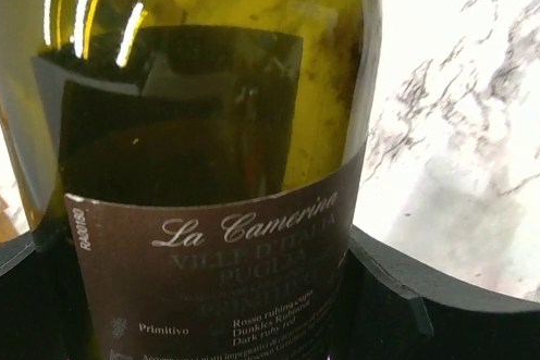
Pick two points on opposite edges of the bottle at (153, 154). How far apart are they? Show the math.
True span ≈ 6.3 cm
Endpoints: (10, 154), (363, 154)
Apparent span = 363 - 10 = 353 px
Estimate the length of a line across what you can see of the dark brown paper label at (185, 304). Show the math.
True span ≈ 4.9 cm
Endpoints: (93, 319), (337, 281)
Apparent span = sqrt((337 - 93)^2 + (319 - 281)^2) = 247 px
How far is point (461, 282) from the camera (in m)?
0.082
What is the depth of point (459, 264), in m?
0.269
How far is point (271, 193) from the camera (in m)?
0.065
